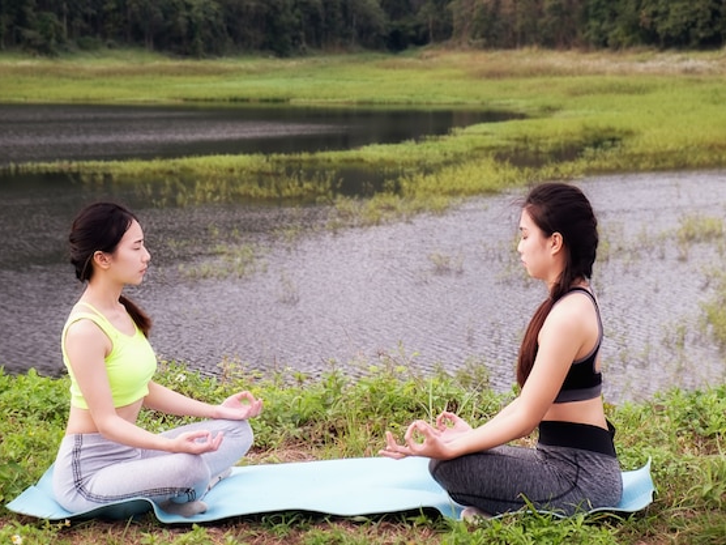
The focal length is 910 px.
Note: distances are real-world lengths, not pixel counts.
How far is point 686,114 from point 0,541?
25.9 m

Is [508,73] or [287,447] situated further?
[508,73]

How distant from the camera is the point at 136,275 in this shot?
314 centimetres

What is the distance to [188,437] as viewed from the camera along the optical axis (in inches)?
121

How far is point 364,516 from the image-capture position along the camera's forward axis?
10.5ft

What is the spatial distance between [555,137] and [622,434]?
68.3 ft

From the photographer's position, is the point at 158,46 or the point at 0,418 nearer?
the point at 0,418

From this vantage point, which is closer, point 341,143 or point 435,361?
point 435,361

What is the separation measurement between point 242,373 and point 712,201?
36.2 ft

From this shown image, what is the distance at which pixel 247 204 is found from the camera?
15.8m

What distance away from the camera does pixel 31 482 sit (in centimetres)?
345

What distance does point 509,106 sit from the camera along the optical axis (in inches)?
1428

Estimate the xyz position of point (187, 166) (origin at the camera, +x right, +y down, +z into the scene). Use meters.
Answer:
(-3.82, -2.30, 19.71)

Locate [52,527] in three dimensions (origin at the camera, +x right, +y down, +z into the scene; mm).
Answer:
(-1063, 873, 3101)

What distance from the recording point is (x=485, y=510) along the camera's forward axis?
313cm

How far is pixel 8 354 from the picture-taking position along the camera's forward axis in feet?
27.4

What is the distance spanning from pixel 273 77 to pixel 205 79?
4.33m

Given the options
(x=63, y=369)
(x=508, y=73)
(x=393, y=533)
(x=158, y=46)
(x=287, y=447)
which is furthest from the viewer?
(x=158, y=46)

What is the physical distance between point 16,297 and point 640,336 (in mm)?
6744

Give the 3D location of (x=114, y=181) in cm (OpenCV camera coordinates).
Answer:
(-497, -183, 1809)

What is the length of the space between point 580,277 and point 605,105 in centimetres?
3040

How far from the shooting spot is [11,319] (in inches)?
371

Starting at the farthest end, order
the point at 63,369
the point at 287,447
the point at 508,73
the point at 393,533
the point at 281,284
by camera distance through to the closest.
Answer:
the point at 508,73
the point at 281,284
the point at 63,369
the point at 287,447
the point at 393,533
